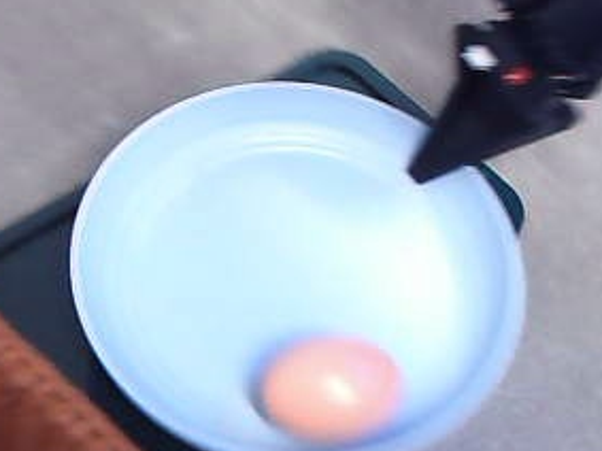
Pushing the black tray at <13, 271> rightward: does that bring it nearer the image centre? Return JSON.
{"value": "yes"}
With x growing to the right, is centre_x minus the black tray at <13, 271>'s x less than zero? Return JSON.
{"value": "no"}
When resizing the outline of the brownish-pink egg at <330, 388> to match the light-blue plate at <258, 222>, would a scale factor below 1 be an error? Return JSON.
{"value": "yes"}
